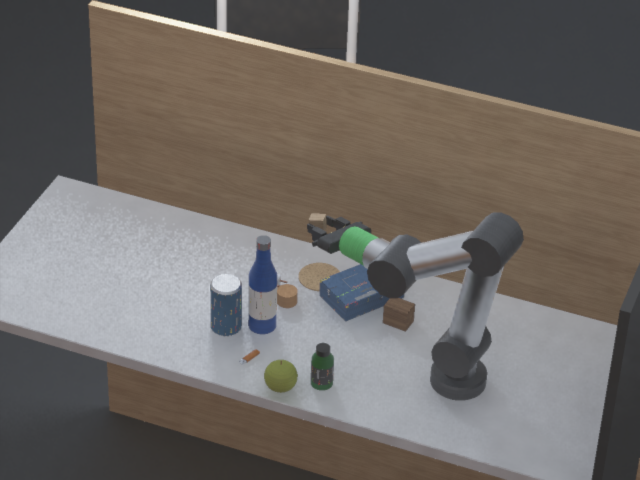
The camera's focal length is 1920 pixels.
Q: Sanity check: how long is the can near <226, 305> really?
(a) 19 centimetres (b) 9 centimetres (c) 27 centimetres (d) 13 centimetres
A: (d) 13 centimetres
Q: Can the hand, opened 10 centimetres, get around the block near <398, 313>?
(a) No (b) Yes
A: (b) Yes
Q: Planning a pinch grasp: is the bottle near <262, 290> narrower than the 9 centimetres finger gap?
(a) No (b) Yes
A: (b) Yes
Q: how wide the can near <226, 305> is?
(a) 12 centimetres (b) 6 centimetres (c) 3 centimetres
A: (b) 6 centimetres
